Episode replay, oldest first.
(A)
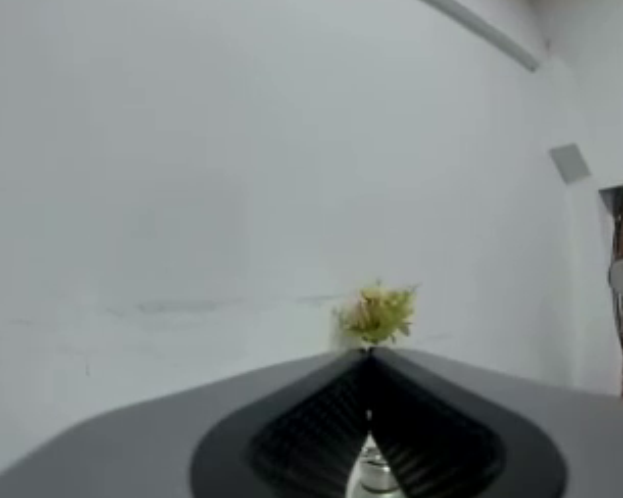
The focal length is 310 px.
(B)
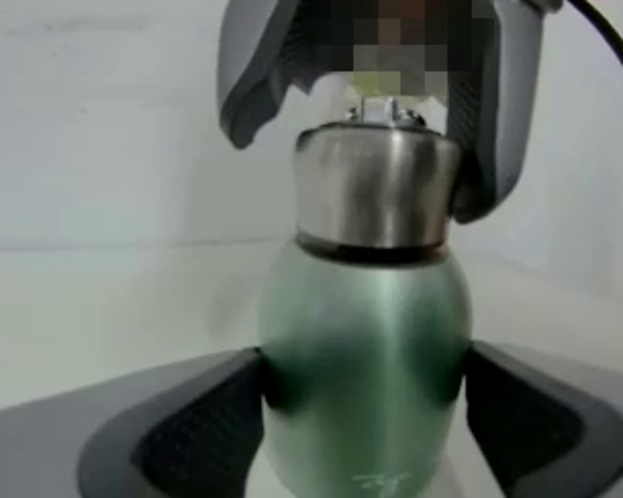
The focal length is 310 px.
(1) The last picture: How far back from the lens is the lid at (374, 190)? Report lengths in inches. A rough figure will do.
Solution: The camera is 3 inches from the lid at (374, 190).
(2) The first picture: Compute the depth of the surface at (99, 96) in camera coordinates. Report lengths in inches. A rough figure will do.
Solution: That's 20 inches.
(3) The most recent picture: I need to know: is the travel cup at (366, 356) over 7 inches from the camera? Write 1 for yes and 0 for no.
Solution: 0
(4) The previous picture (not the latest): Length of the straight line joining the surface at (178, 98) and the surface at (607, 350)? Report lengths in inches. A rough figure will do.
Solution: It comes to 75 inches.
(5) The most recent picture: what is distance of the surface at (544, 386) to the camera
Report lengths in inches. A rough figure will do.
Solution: Estimated at 3 inches.
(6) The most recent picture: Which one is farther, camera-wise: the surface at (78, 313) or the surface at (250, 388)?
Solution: Looks like the surface at (78, 313).
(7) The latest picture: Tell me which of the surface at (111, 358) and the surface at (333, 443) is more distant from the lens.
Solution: That would be the surface at (111, 358).
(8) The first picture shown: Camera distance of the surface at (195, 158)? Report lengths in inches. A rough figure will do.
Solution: Estimated at 23 inches.
